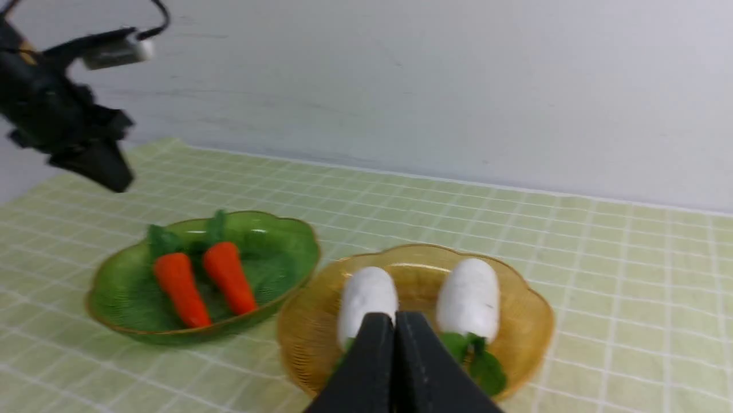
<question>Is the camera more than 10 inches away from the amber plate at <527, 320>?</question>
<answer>yes</answer>
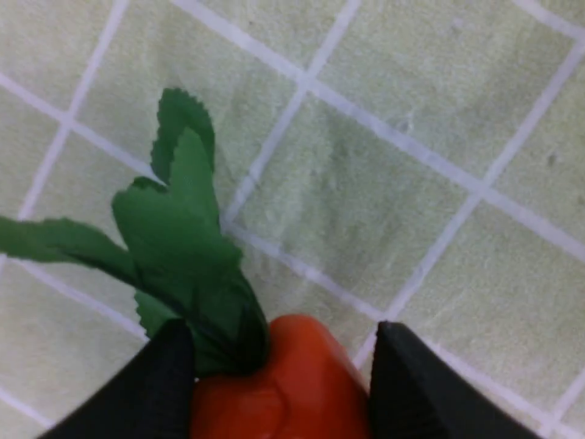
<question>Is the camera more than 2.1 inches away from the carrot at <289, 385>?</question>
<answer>yes</answer>
